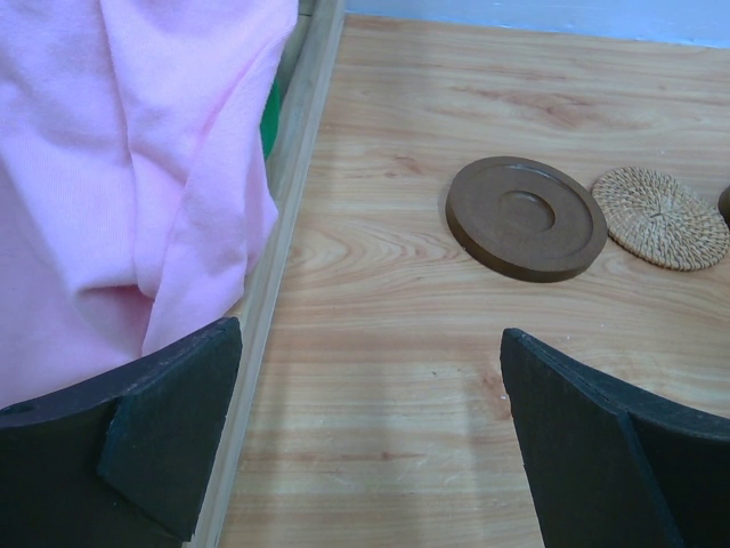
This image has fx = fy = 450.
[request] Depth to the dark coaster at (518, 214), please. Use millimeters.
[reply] It's 307mm away.
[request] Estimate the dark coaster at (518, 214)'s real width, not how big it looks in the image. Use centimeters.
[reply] 10.6cm wide.
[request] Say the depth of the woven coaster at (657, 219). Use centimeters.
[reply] 31.8cm.
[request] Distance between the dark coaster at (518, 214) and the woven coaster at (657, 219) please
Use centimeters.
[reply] approx 10.5cm
